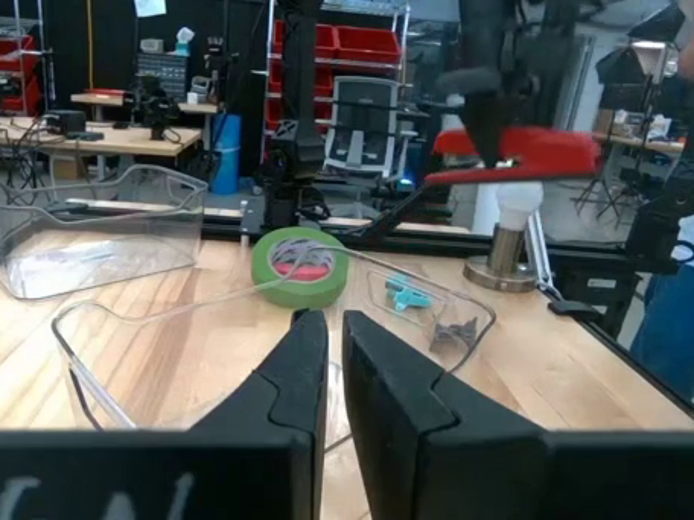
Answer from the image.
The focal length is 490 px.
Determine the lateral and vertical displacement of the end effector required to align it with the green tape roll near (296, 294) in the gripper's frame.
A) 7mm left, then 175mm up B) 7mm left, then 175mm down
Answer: B) 7mm left, then 175mm down
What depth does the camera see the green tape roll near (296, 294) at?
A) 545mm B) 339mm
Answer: A) 545mm
